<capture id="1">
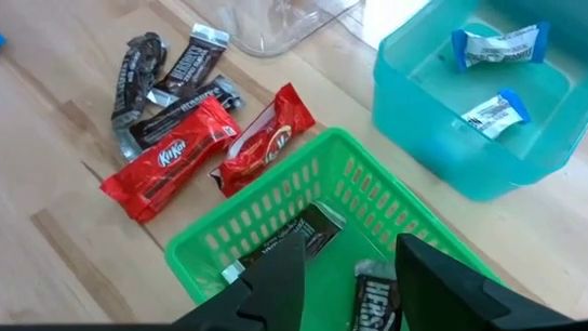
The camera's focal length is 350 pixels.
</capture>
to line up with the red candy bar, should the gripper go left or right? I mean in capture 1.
left
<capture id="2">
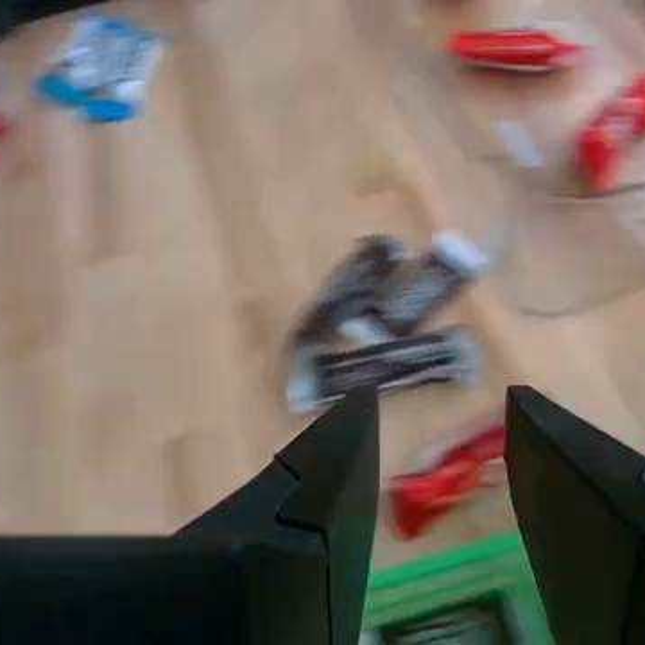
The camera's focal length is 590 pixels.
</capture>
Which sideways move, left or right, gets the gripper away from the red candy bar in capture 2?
left
